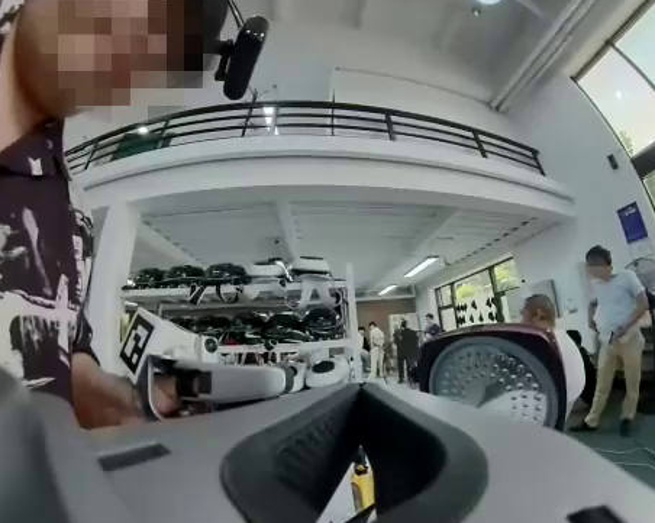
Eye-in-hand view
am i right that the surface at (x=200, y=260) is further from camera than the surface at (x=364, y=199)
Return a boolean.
True

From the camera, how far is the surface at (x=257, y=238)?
About 328 centimetres.

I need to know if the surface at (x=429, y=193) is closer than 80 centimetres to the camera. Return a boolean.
False

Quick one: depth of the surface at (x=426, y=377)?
About 36 centimetres.

